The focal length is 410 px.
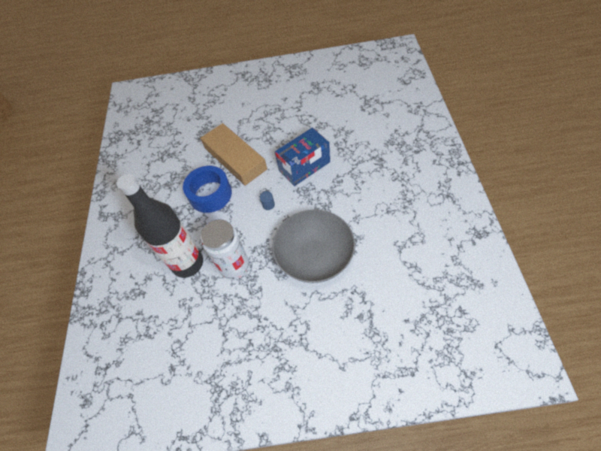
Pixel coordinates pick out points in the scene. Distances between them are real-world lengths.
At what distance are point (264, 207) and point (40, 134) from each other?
7.090 feet

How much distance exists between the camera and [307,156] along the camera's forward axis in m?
0.947

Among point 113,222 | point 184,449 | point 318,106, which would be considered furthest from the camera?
point 318,106

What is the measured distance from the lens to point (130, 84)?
1.262m

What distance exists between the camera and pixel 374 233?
911mm

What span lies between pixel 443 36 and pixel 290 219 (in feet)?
7.415

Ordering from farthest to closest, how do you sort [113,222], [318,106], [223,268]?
[318,106] > [113,222] > [223,268]

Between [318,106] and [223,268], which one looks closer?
[223,268]

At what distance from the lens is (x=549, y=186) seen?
6.344 ft

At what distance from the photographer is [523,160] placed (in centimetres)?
202.6

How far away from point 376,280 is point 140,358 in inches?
19.89

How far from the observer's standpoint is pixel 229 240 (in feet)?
2.513

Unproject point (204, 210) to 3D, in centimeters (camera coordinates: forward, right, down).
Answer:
(97.4, -22.9, -3.5)

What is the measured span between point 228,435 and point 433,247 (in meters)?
0.551

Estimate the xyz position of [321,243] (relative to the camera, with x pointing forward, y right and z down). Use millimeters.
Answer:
(907, 46, 39)

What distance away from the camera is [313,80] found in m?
1.192

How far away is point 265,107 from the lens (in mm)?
1152

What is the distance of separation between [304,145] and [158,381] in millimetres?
595

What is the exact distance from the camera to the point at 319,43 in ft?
8.708

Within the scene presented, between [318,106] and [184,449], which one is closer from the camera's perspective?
[184,449]

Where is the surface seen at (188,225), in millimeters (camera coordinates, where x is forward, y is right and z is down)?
(969, -266, 1)

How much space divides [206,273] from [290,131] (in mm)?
448

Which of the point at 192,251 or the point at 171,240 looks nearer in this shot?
the point at 171,240
